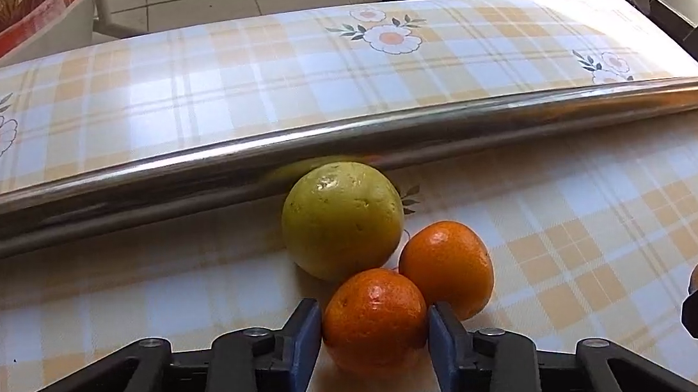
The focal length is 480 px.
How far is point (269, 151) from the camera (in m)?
0.194
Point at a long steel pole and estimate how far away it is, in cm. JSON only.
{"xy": [316, 148], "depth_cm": 20.0}
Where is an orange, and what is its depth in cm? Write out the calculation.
Pixel: (447, 267)
Opposite edges: (418, 232), (484, 306)
Size in pixels = √((484 - 418)² + (306 - 232)²) = 99 px
True size ≈ 3.7 cm
Depth = focal length × true size / size in pixels = 480 × 3.7 / 99 = 17.9 cm
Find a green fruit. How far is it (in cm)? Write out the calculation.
Pixel: (342, 226)
Opposite edges: (284, 241), (399, 195)
Size in pixels = √((399 - 284)² + (241 - 195)²) = 124 px
True size ≈ 4.6 cm
Depth = focal length × true size / size in pixels = 480 × 4.6 / 124 = 17.8 cm
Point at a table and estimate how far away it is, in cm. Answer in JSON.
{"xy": [604, 213], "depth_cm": 23.6}
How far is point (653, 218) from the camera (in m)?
0.238
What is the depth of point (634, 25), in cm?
40.5
